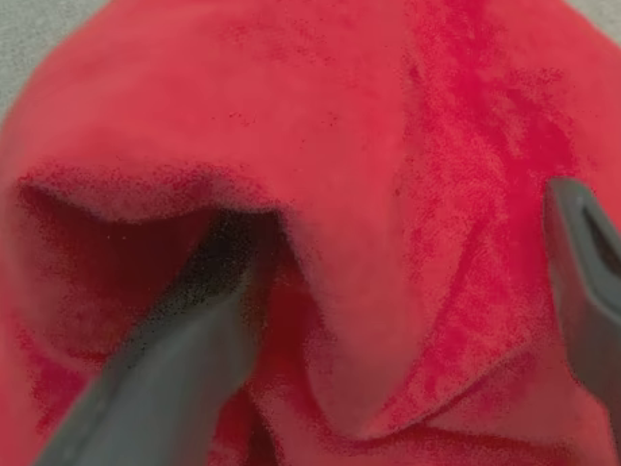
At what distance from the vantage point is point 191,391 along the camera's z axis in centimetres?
7.9

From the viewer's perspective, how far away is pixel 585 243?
84mm

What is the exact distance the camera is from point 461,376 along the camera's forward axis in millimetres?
100

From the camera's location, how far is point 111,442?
0.07m

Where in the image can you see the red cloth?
(371,85)

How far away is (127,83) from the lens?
83mm
